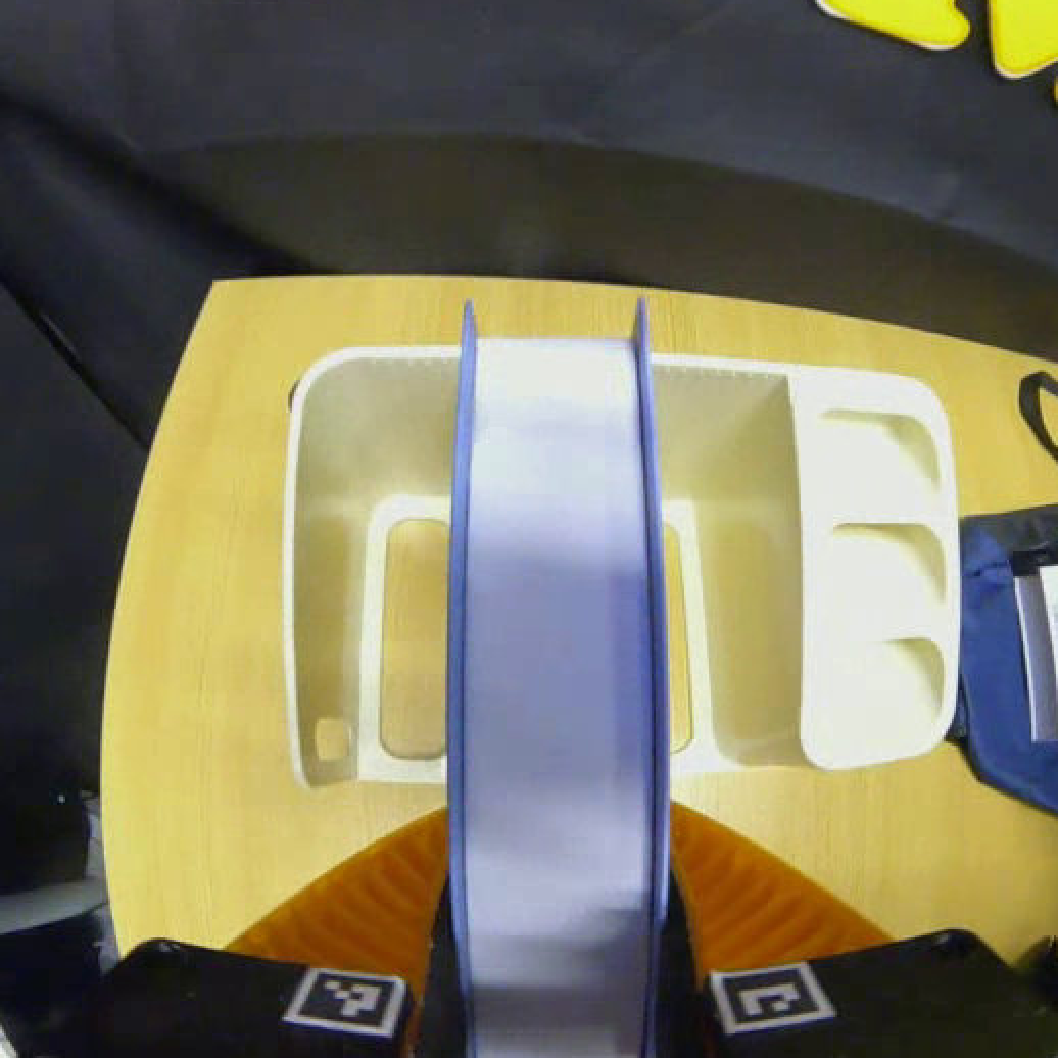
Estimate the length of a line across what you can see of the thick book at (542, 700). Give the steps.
Physical size ≈ 4.0 cm
Edges: (448, 700), (666, 700)
Size in the image = 666 - 448 = 218 px
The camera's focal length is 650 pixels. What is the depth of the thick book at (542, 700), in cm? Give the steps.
Depth = focal length · physical size / size in the image = 650 · 4.0 / 218 = 11.9 cm
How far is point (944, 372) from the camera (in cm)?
56.8
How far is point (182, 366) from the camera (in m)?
0.46
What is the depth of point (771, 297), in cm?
54.2
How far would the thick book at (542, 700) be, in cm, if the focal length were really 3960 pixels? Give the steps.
Depth = focal length · physical size / size in the image = 3960 · 4.0 / 218 = 72.7 cm
